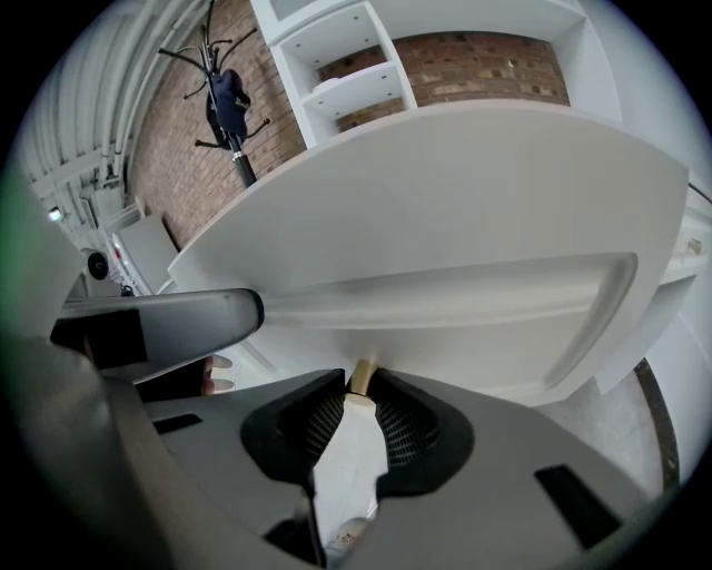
<question>Where along the depth axis is the surface at (226,202), counting from the camera in centimeters?</question>
<answer>90.2 centimeters.</answer>
<question>What's the distance from my viewpoint to the surface at (227,184) in centimeters?</question>
<answer>81.9 centimeters.</answer>
<question>Tell me if the surface at (305,149) is beyond 100 centimeters from the camera. (yes/no)</question>
<answer>No.</answer>
<question>What is the depth value of the surface at (226,198) in centimeters?</question>
<answer>88.7 centimeters.</answer>
<question>I want to know how far the surface at (273,155) is from the camera. Measure in centimeters.</question>
<answer>67.1 centimeters.</answer>
